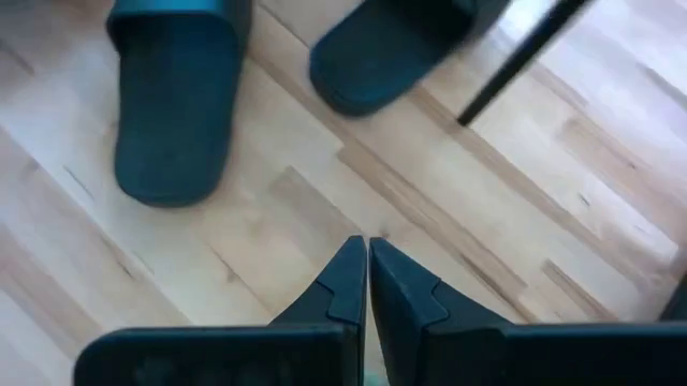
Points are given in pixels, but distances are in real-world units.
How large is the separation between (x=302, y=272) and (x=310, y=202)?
0.055m

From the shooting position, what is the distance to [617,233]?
0.291m

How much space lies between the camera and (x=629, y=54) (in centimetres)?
33.3

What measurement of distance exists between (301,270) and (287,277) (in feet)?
0.037

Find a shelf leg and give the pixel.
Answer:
(515, 59)

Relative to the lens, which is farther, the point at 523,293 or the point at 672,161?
the point at 672,161

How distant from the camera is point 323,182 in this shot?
0.281 metres

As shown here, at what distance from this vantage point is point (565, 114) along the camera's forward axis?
31.3cm

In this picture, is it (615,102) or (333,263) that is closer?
(333,263)

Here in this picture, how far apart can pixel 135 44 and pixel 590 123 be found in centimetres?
38.9

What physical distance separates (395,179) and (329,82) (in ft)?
0.309

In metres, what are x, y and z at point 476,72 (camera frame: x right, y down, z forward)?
(0.121, -0.109, 0.315)

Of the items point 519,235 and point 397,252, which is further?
point 519,235

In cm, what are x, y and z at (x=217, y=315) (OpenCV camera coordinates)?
(-9.1, 9.0, 25.2)

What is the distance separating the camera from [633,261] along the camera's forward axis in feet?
0.938

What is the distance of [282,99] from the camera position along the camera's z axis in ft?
0.968

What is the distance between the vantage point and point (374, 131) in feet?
0.967

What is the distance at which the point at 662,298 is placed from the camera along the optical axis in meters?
0.281
